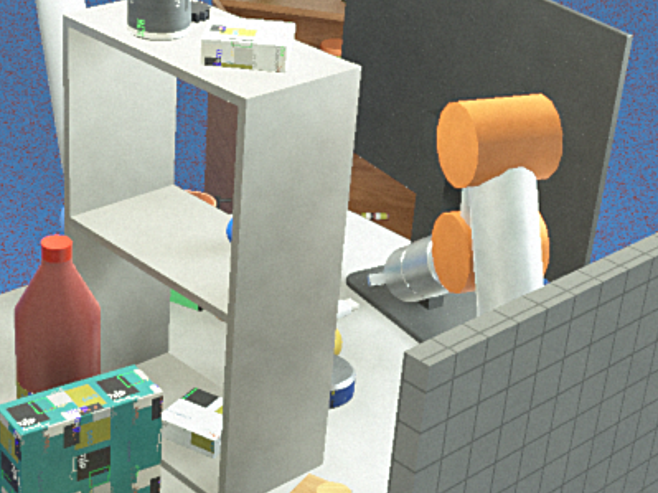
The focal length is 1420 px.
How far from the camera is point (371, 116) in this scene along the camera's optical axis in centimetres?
202.6

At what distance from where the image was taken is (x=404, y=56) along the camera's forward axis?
193.3cm

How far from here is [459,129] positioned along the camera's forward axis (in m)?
1.426

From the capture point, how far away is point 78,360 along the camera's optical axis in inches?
55.99

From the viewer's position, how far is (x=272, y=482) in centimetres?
157.7

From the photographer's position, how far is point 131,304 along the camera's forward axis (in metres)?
1.720

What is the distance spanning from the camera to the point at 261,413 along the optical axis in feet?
4.967

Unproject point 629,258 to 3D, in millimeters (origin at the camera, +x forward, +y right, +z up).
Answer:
(969, 200, -8)

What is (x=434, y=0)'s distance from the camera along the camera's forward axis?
6.089ft

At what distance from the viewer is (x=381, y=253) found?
2117mm
